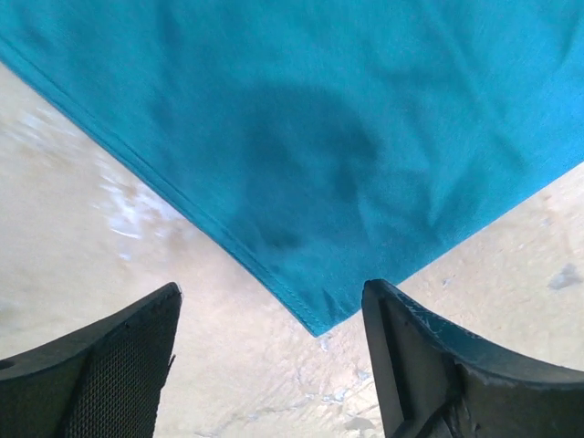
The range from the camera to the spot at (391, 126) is 16.1 cm.
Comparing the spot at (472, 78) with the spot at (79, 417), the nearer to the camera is the spot at (79, 417).
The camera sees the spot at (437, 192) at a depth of 17.7 cm.
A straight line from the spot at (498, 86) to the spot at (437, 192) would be 5.0 cm long.
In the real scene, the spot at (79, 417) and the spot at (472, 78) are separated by 16.6 cm, point to point.
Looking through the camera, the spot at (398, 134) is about 16.3 cm away.
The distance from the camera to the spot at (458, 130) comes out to 16.3 cm.
